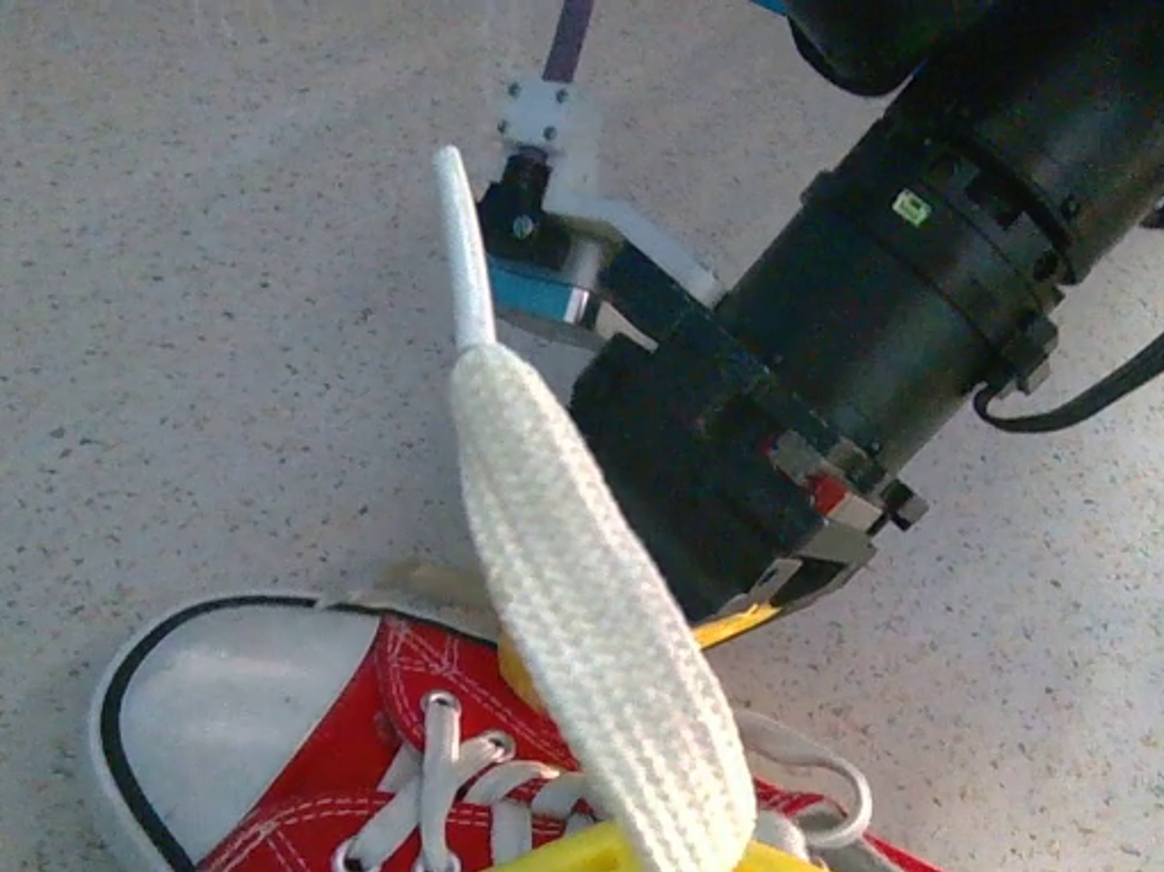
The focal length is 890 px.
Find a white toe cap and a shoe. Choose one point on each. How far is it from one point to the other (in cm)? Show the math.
White toe cap: at (222, 701), depth ≈ 19.1 cm
Shoe: at (302, 765), depth ≈ 18.8 cm
Difference across the image ≈ 2.3 cm
Depth difference = 19.1 - 18.8 = 0.3 cm
Total distance = √(difference across the image² + depth difference²) = √(2.3² + 0.3²) = 2.3 cm
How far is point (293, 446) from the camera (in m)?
0.287
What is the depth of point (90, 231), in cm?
32.5
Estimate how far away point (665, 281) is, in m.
0.170
